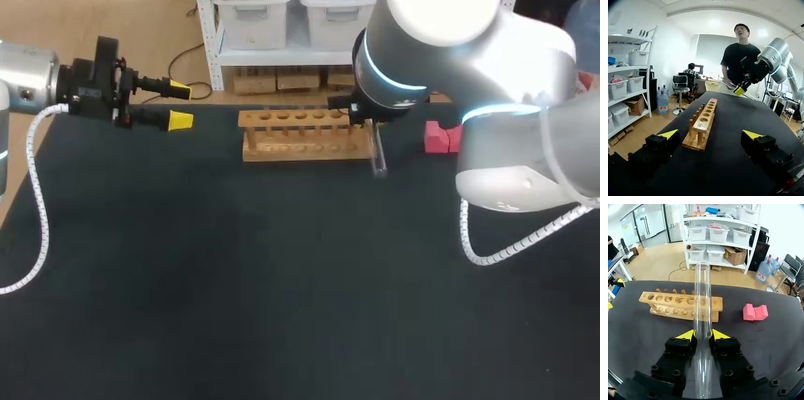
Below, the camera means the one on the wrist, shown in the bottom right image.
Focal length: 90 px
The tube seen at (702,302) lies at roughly 4.1 in from the camera.
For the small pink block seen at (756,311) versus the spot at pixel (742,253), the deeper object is the spot at pixel (742,253).
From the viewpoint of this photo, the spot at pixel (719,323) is 10.3 in away.
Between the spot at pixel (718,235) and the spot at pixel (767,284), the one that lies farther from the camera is the spot at pixel (767,284).
